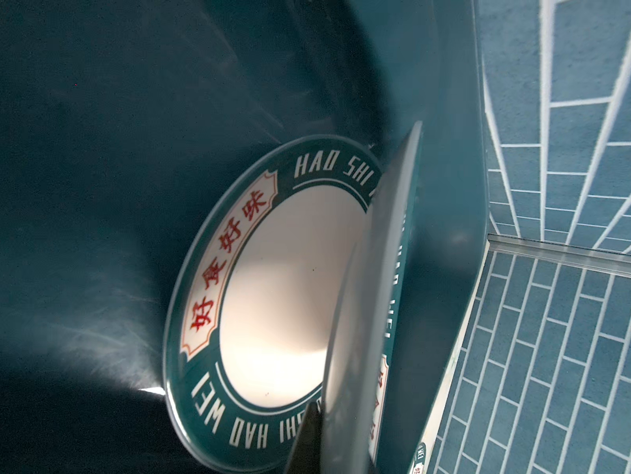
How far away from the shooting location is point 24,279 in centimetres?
8.3

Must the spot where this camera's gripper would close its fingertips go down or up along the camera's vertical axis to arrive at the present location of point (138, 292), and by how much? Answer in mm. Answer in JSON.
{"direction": "up", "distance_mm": 34}

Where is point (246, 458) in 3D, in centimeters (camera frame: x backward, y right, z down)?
(-13.1, -3.5, 10.5)

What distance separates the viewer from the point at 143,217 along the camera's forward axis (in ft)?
0.34

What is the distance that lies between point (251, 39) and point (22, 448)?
0.16 m

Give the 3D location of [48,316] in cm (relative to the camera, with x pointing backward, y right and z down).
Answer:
(-8.8, -8.5, 2.4)

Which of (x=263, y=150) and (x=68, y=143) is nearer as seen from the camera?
(x=68, y=143)

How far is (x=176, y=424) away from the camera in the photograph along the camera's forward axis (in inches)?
3.79

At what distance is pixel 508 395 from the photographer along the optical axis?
0.56m

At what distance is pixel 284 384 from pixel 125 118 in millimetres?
141

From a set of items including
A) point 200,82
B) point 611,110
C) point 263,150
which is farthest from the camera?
point 611,110

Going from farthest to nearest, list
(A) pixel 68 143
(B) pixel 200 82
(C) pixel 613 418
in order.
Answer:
(C) pixel 613 418 → (B) pixel 200 82 → (A) pixel 68 143

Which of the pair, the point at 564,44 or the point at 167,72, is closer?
the point at 167,72

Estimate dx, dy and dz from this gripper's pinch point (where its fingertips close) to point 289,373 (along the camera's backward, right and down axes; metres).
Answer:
(-0.064, -0.021, 0.022)

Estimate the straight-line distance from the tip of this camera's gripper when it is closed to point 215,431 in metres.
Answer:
0.06

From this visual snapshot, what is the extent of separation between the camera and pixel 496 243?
0.62m

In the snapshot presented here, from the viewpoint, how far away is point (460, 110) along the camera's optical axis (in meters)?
0.14

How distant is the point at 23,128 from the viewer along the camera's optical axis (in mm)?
78

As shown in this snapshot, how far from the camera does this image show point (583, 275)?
512mm

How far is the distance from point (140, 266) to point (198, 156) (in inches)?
1.78

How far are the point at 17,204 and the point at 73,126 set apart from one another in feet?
0.08

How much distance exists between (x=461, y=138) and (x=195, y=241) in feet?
0.50

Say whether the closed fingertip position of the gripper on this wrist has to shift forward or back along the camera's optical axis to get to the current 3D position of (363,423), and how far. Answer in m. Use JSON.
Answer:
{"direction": "back", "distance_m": 0.031}

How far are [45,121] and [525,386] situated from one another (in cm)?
78.2

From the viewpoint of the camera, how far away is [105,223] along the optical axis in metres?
0.10

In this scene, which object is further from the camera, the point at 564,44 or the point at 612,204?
the point at 612,204

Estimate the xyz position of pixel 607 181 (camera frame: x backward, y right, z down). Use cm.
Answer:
(-27.4, 32.1, -5.7)
